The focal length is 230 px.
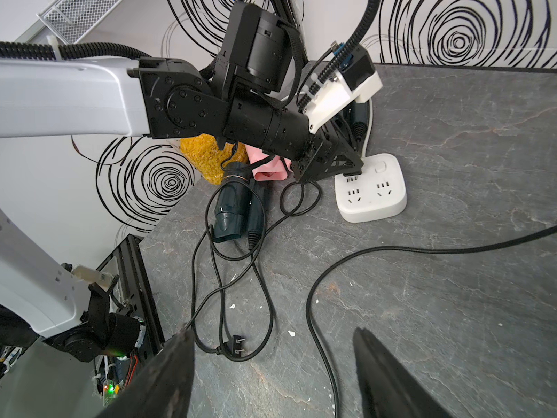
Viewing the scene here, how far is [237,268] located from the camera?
43.1 centimetres

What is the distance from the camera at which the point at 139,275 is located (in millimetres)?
549

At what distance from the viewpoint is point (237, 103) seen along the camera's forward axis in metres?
0.246

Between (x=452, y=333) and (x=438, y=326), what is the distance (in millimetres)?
13

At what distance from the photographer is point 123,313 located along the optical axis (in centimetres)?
48.9

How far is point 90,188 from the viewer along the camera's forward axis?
1.899ft

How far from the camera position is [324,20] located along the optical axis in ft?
2.042

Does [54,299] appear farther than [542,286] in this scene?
Yes

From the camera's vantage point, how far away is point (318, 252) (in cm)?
37.2

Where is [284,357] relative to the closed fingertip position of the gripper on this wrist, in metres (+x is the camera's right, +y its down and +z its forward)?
(0.010, 0.137, 0.221)

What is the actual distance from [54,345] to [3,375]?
53.1 cm

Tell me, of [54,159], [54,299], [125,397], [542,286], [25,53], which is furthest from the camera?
[54,159]

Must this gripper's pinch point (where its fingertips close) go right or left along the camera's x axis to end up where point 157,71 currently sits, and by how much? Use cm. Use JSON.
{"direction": "left", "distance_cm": 10.1}

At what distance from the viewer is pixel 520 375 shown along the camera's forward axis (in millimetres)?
218

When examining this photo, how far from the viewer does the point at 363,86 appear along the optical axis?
0.856ft

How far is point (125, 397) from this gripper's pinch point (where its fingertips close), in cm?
5.3

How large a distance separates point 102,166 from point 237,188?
379 millimetres

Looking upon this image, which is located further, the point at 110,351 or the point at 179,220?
the point at 179,220

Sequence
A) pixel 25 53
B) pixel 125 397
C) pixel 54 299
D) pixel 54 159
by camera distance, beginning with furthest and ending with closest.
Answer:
pixel 54 159 → pixel 54 299 → pixel 25 53 → pixel 125 397

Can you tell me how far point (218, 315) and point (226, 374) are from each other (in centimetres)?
8.6

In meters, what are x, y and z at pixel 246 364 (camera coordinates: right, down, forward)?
(-0.046, 0.208, 0.335)

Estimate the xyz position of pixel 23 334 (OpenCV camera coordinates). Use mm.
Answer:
(-331, 152, 295)

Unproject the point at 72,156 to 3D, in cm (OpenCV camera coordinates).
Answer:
(-48.1, -11.3, 53.3)

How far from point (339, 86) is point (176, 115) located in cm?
17.6

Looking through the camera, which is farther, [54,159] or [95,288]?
[54,159]

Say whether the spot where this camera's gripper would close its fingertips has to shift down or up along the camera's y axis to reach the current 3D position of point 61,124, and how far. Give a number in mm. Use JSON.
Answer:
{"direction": "up", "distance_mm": 116}

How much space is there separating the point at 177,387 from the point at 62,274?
0.375 m
